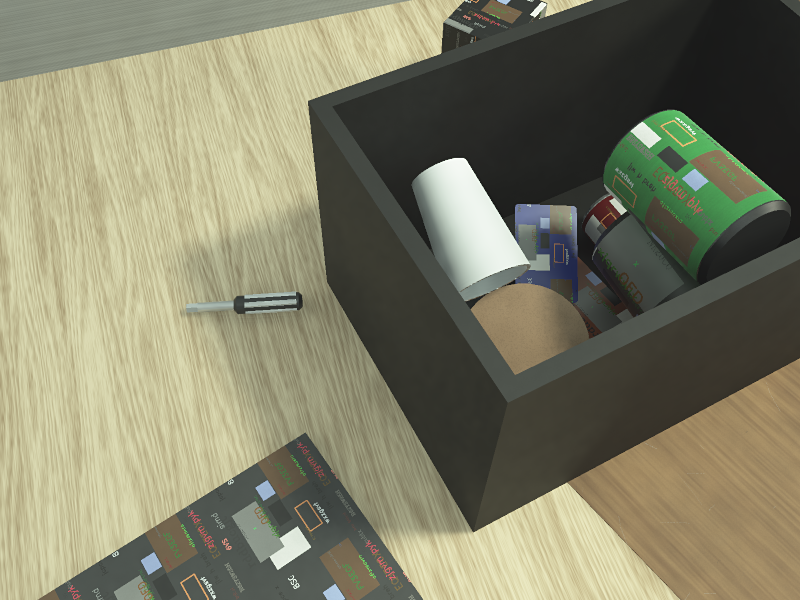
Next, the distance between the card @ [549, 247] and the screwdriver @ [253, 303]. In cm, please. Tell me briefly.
About 26.1 centimeters apart.
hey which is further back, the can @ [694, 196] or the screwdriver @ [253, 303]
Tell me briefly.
That would be the screwdriver.
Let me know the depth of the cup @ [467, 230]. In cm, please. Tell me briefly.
Close to 61.0 centimeters.
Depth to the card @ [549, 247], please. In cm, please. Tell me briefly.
Its depth is about 72.6 centimeters.
